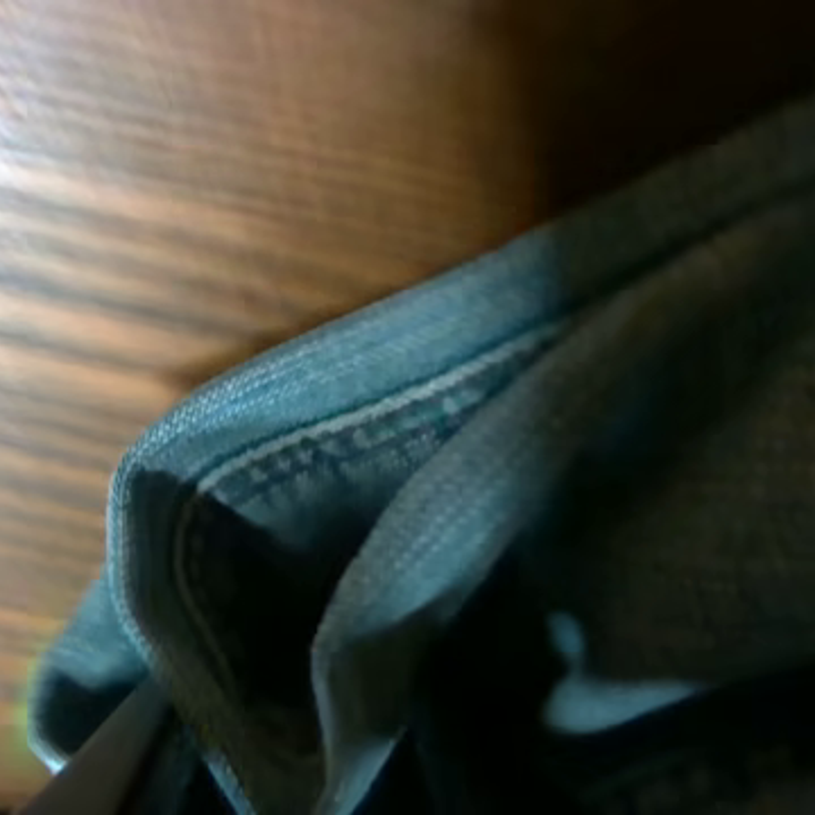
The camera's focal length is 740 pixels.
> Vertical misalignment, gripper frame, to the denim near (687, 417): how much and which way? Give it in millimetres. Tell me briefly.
38 mm up.
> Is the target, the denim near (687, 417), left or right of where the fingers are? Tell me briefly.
Right for the denim near (687, 417).
